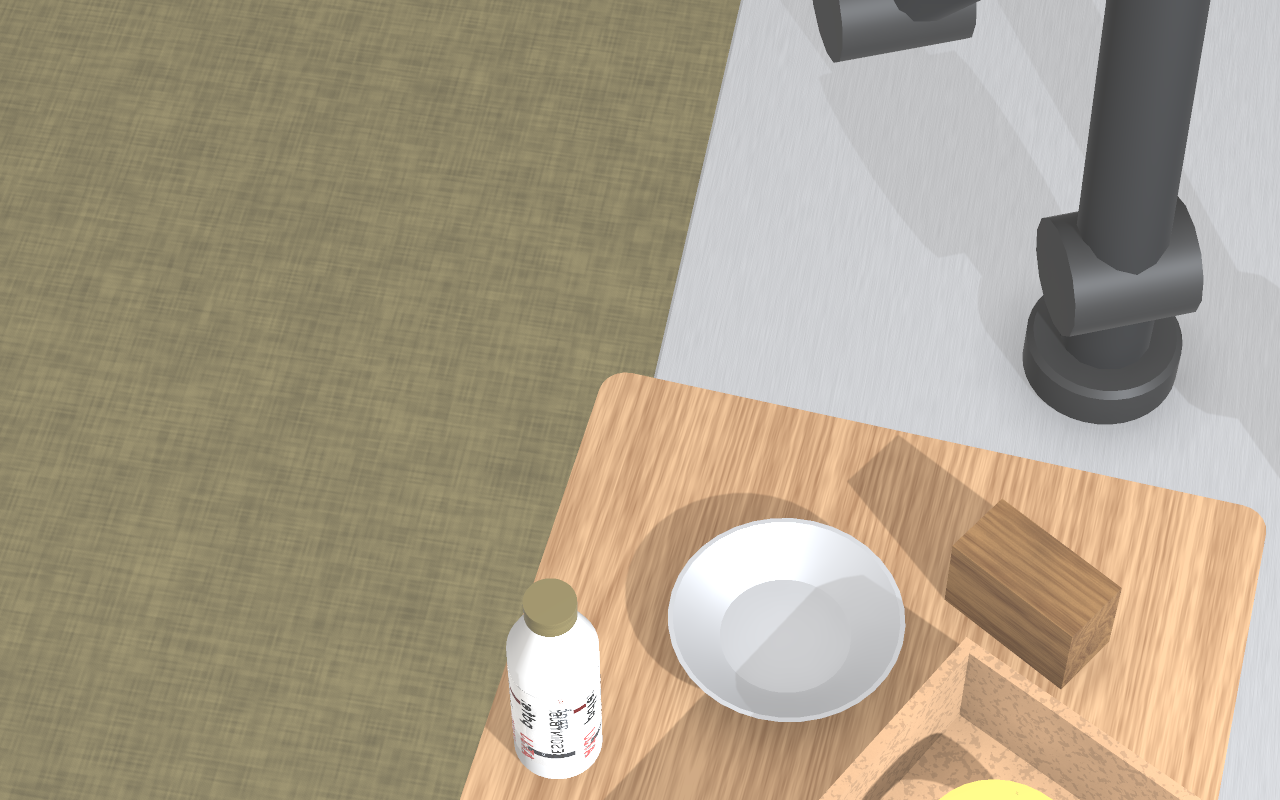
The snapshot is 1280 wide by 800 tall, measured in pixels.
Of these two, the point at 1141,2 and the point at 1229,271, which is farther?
the point at 1229,271

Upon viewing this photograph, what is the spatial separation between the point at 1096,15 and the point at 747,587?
53.3cm

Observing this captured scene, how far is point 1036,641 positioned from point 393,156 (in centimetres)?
146.2

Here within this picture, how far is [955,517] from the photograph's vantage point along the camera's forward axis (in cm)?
188.0

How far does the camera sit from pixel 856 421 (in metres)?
1.923

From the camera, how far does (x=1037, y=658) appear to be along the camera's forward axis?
1.807 m

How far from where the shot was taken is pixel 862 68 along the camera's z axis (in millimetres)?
2092

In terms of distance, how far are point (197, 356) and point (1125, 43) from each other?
1475 mm

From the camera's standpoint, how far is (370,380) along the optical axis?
2.953 meters

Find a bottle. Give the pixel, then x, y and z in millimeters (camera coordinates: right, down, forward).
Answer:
(554,683), at (-48, 158, 1687)

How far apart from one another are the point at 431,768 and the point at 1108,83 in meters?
1.202

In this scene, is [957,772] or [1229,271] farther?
[1229,271]

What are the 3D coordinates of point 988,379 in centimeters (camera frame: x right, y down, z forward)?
(22.3, -1.3, 194.1)

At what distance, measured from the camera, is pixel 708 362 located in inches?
76.77

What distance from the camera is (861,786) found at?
1.711 metres

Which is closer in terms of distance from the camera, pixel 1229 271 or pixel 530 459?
pixel 1229 271

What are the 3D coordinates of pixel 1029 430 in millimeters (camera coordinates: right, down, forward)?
(246, 19, 1918)

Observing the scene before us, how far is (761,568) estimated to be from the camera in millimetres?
1850
